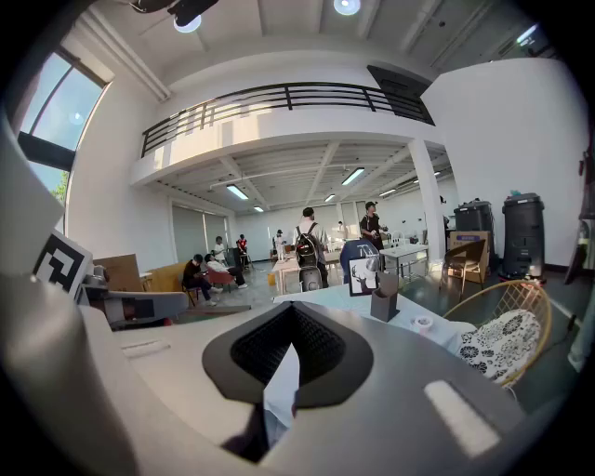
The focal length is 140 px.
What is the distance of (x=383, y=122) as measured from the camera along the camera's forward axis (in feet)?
5.451

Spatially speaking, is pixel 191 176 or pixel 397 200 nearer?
pixel 191 176

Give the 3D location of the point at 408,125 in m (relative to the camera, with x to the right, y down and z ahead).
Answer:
(1.914, -1.851, 1.667)

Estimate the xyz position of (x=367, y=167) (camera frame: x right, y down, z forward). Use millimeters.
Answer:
(1990, -1859, 3504)

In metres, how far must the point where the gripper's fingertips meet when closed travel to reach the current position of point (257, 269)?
5.021

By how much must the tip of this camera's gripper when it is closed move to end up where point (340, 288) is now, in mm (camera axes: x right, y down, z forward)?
(266, 271, 673)

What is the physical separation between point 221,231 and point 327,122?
15.185 ft

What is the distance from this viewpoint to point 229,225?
4.726 metres

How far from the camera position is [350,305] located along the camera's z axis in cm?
58.0

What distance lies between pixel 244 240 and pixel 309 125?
12.842 ft

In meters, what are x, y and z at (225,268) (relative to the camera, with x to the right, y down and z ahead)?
(-1.871, 0.902, 3.404)

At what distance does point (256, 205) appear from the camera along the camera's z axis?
15.374 ft

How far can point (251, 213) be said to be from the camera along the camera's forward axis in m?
4.801

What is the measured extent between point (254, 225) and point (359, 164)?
3.733 metres

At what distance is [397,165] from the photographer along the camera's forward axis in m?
3.159

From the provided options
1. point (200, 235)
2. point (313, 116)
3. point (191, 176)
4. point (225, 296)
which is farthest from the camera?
point (200, 235)

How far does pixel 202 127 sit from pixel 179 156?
651mm

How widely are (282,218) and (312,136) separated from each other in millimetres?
3277

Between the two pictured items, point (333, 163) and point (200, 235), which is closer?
point (333, 163)

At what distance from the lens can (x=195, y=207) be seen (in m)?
3.737

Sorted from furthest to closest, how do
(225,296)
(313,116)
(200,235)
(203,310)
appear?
(200,235)
(225,296)
(203,310)
(313,116)

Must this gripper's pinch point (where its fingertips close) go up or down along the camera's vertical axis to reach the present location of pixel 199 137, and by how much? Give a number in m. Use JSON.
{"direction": "up", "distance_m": 1.496}

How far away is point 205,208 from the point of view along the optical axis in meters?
4.186

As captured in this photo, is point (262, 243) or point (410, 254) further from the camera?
point (262, 243)

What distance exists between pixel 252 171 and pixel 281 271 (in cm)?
230.4

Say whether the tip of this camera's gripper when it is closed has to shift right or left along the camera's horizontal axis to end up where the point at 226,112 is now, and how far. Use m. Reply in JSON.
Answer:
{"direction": "left", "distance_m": 1.168}

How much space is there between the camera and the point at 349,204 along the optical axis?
4.639 metres
